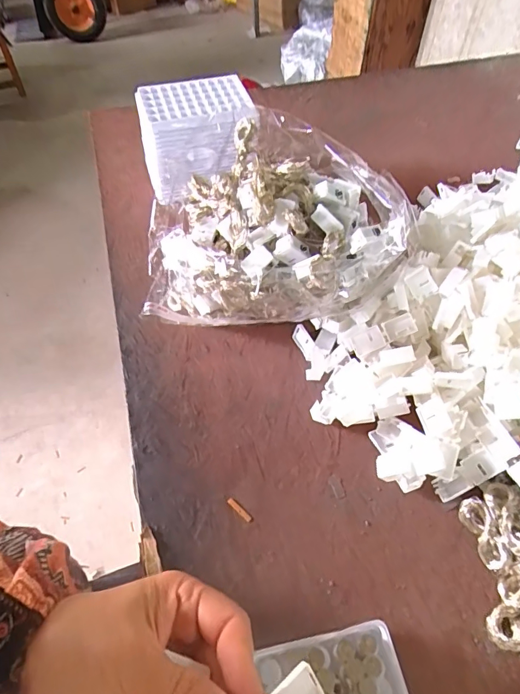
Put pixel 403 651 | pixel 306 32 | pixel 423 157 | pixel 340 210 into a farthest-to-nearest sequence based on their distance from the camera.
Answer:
pixel 306 32 → pixel 423 157 → pixel 340 210 → pixel 403 651

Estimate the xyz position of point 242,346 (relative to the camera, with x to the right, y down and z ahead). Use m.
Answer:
(-0.017, 0.000, 0.418)

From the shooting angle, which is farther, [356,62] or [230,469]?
[356,62]

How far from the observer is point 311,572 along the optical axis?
0.307 m

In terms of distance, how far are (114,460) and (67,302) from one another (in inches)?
24.37

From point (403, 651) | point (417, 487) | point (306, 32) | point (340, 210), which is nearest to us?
point (403, 651)

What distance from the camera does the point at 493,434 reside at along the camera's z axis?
0.319 metres

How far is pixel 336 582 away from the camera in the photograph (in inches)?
11.95

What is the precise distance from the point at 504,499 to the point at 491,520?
0.061 feet

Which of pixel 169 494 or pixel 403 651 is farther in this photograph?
pixel 169 494

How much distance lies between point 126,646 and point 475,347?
0.303 metres

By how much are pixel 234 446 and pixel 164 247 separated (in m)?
0.175

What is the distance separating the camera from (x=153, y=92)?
512 mm

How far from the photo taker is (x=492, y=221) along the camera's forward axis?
38.0 centimetres

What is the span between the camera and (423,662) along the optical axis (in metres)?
0.277

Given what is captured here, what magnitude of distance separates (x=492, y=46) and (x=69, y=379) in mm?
1326

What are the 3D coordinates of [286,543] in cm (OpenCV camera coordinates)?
(1.9, 14.3, 31.7)

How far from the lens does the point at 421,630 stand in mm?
287

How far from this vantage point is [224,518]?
32.7cm

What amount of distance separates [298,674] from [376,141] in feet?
2.210

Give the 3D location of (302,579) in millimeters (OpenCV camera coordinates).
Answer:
(30, 162, 304)

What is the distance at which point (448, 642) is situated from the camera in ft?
0.929

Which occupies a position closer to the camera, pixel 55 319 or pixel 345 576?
pixel 345 576
